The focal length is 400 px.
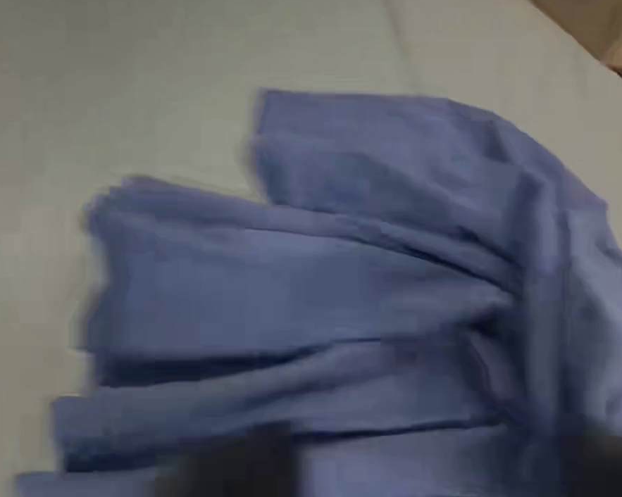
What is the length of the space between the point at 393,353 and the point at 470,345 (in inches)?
1.78

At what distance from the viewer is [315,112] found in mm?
316

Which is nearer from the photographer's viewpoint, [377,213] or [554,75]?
[377,213]

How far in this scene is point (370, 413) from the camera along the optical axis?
0.184 meters

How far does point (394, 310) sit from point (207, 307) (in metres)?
0.102

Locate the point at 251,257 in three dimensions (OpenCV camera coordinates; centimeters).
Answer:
(-3.4, 0.5, 23.3)

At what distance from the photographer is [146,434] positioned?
0.170m

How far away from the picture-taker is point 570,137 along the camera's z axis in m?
0.348

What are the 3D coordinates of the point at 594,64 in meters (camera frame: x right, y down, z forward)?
(0.425, -0.304, 0.474)

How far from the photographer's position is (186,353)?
0.199m

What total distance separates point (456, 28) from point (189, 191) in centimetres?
40.0

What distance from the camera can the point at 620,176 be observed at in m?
0.328

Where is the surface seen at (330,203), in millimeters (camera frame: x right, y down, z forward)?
(13, -30, 266)

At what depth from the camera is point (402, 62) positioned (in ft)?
1.239

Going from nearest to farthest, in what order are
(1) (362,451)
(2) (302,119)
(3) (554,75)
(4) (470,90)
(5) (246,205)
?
(1) (362,451) → (5) (246,205) → (2) (302,119) → (4) (470,90) → (3) (554,75)

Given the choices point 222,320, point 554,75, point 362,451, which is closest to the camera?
point 362,451

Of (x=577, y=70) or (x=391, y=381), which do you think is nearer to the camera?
(x=391, y=381)

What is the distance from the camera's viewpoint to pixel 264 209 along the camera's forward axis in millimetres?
251

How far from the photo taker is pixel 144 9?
40.5cm

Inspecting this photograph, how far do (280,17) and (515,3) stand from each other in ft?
1.434

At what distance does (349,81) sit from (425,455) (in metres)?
0.311

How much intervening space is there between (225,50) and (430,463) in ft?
1.245

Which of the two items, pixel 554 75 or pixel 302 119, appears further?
pixel 554 75
